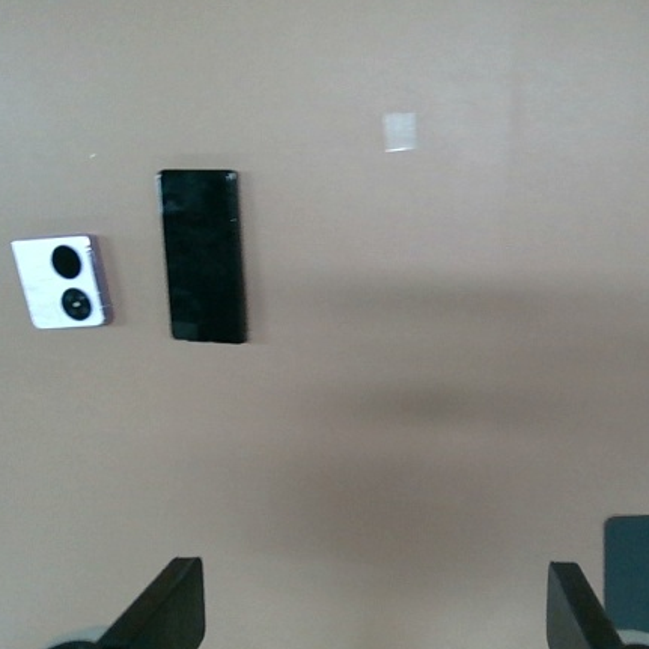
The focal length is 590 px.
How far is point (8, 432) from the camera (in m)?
0.614
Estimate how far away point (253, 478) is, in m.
0.597
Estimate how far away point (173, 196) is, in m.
0.519
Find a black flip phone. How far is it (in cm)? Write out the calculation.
Location: (201, 199)
Edges: (196, 171), (208, 341)
Apparent size = sqrt((208 - 196)^2 + (341 - 171)^2) = 170 px
Real size: about 15.4 cm
Depth = focal length * real size / apparent size = 590 * 15.4 / 170 = 53.4 cm
